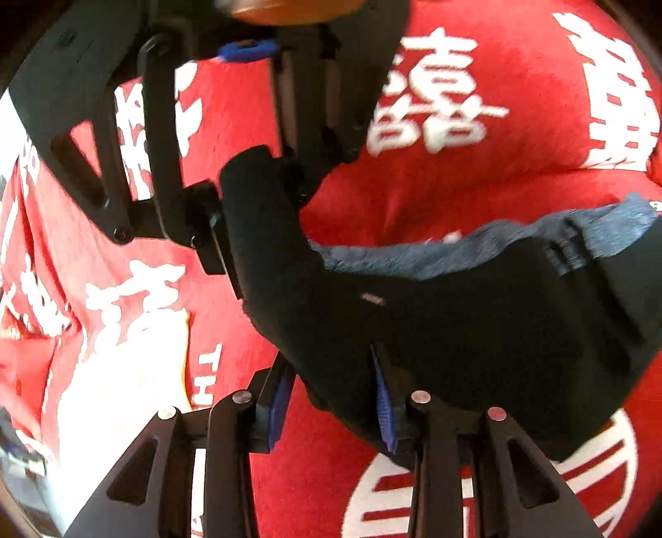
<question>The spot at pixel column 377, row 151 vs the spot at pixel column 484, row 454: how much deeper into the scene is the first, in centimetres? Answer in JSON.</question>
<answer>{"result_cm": 20.6}</answer>
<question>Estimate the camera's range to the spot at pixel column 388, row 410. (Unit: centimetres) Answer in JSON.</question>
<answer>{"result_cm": 7.4}</answer>
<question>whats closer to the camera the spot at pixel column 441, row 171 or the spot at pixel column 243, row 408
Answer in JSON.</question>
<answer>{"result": "spot at pixel column 243, row 408"}</answer>
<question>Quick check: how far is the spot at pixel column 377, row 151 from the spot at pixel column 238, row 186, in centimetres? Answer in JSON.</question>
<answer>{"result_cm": 21.5}</answer>
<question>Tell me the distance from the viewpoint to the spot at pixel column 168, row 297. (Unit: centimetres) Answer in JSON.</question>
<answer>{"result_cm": 36.8}</answer>
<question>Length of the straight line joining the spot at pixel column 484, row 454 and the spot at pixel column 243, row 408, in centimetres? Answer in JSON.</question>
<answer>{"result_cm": 7.5}</answer>
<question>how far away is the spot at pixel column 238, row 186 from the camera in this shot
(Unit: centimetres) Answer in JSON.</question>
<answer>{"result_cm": 9.3}</answer>
